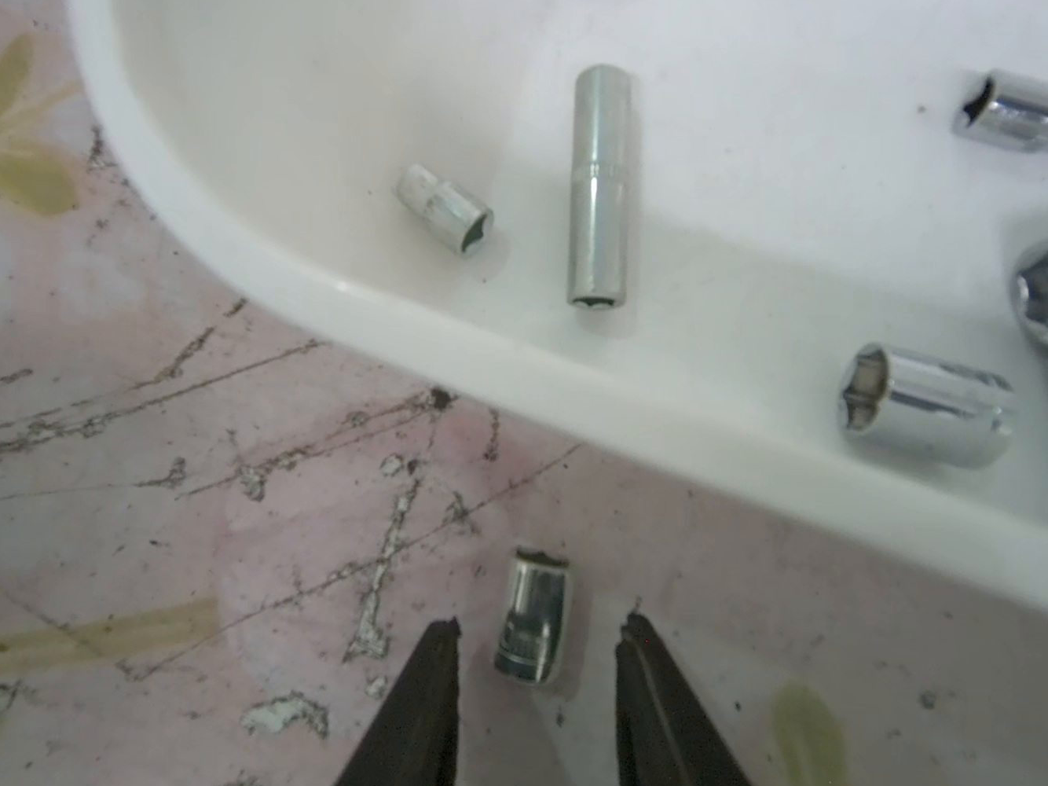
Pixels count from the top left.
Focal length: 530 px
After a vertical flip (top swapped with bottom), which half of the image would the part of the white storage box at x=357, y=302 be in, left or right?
left
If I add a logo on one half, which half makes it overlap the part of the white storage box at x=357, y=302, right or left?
left
